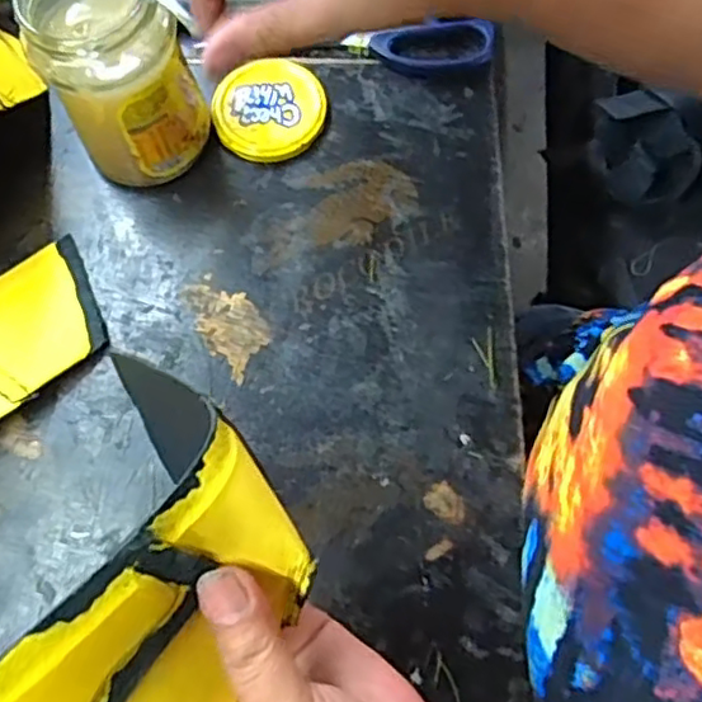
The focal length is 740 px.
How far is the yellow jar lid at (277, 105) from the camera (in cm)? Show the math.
Edge pixels: (210, 110), (329, 110)
Real size ≈ 7.5 cm
Size in the image = 329 − 210 = 119 px
Depth = focal length × real size / size in the image = 740 × 7.5 / 119 = 46.6 cm
